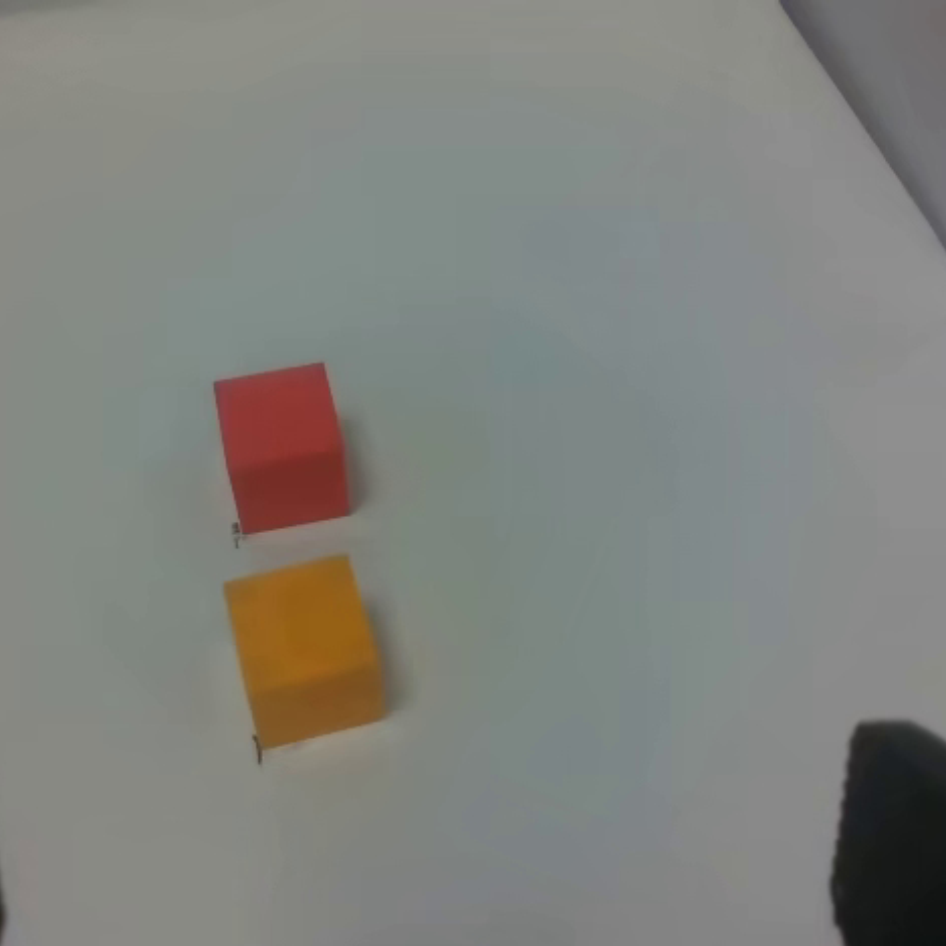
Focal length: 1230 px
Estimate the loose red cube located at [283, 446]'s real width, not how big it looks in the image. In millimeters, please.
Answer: 41 millimeters.
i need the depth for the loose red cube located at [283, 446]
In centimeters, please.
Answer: 41.6 centimeters.
